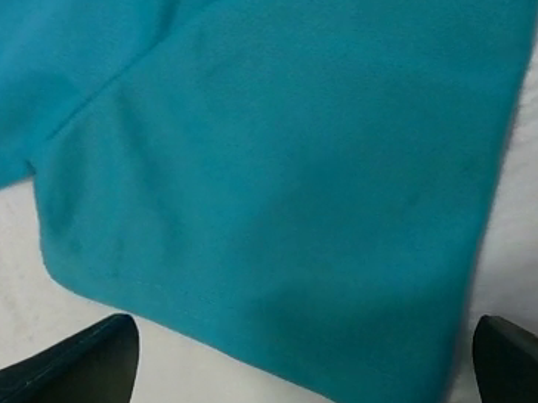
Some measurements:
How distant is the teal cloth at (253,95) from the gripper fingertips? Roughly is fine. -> Approx. 3 inches.
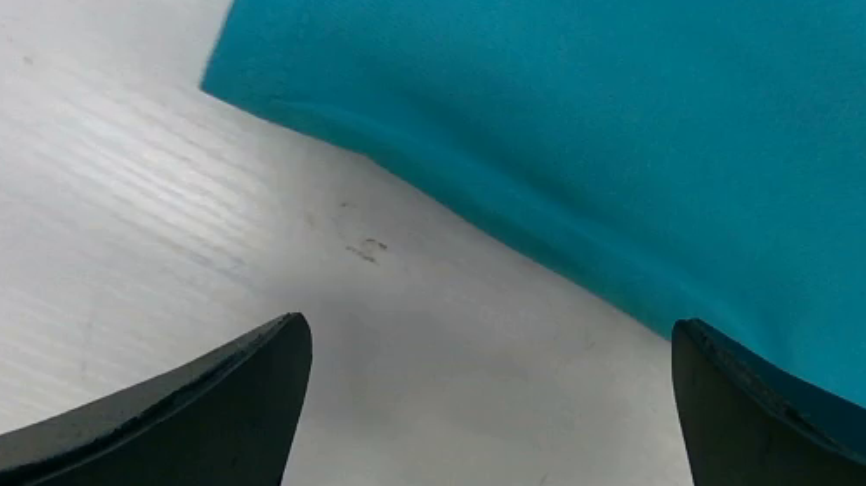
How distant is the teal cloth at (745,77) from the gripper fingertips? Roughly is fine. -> Approx. 4 inches.
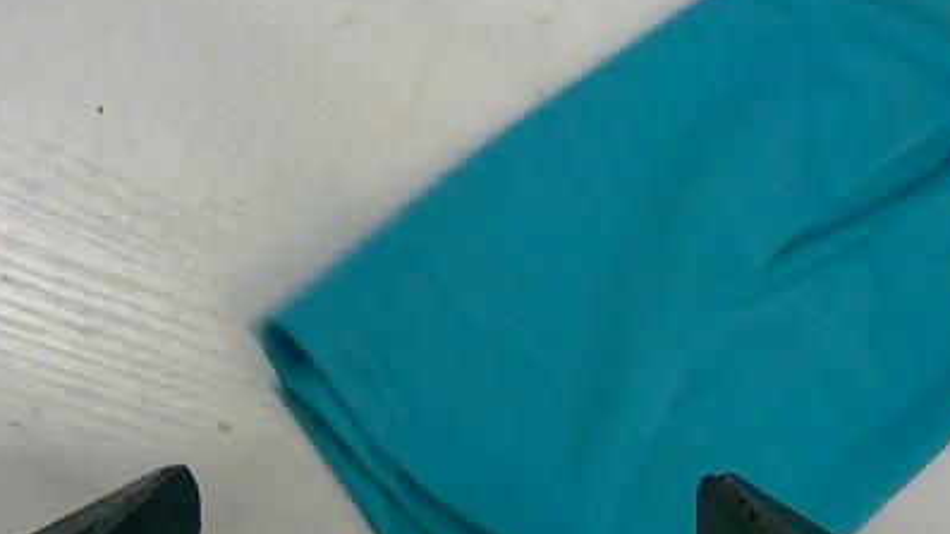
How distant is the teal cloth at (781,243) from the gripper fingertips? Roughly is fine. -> Approx. 9 inches.
